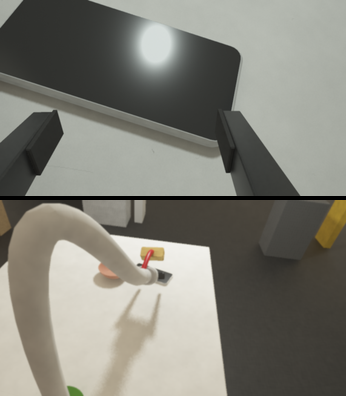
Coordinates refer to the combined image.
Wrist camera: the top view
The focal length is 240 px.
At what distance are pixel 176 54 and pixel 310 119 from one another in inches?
3.63

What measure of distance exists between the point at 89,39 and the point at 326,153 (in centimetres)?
15.5

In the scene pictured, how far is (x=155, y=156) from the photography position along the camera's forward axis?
0.128m

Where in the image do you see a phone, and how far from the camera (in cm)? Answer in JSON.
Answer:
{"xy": [121, 65], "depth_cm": 13.9}

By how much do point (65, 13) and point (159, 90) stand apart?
0.253 ft

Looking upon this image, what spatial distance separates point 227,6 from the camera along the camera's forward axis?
0.185 metres

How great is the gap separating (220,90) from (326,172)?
7.5 cm

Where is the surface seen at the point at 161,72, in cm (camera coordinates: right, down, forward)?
(-0.7, -1.5, 14.1)

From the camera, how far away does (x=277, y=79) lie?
0.162 meters

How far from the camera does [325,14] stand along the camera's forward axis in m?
0.197

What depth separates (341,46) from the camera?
0.184m

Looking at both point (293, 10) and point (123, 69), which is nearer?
point (123, 69)

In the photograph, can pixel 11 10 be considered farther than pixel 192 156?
Yes

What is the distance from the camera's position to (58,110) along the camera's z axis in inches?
5.17

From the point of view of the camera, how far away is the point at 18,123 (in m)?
0.125

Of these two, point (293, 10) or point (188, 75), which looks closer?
point (188, 75)

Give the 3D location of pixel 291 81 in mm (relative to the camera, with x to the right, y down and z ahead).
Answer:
(79, -11, 162)

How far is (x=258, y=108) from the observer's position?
15.0 centimetres
